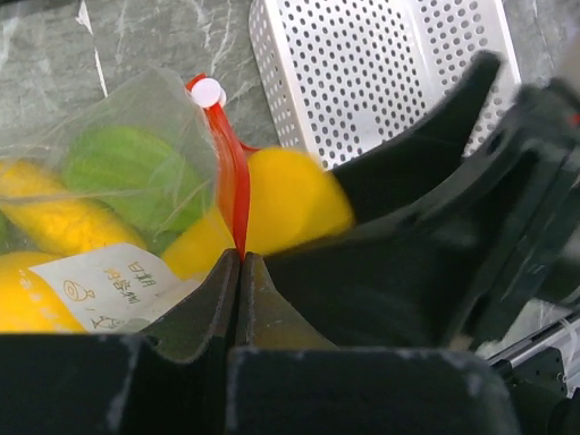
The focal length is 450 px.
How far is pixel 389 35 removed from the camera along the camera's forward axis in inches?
17.88

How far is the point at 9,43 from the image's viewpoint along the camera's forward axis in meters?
0.300

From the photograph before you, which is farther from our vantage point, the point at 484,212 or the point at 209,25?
the point at 209,25

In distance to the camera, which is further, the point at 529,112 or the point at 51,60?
the point at 51,60

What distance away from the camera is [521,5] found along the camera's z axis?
0.559 meters

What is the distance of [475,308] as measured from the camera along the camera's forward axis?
5.97 inches

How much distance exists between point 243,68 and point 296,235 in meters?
0.249

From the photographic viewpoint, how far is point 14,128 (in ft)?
0.991

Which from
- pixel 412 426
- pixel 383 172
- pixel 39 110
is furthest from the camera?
pixel 39 110

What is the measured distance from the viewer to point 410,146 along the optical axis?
21.2 centimetres

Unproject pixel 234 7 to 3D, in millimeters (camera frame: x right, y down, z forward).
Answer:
(-48, -184, 380)

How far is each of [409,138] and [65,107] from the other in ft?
0.824

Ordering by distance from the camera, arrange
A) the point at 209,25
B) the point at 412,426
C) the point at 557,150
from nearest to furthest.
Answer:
the point at 412,426, the point at 557,150, the point at 209,25

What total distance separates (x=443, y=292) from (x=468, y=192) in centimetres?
3.8

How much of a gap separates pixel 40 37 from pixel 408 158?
0.276m

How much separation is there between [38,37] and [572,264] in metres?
0.350

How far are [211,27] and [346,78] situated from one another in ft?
0.452

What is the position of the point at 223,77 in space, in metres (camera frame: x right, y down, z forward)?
(-0.057, -0.120, 0.376)

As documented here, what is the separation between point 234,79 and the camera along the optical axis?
0.381 m

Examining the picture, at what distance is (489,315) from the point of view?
0.152 metres

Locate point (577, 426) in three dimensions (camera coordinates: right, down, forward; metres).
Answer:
(0.279, 0.203, 0.449)

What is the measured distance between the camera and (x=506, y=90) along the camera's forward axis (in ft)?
1.406

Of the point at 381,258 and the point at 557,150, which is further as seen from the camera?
the point at 381,258
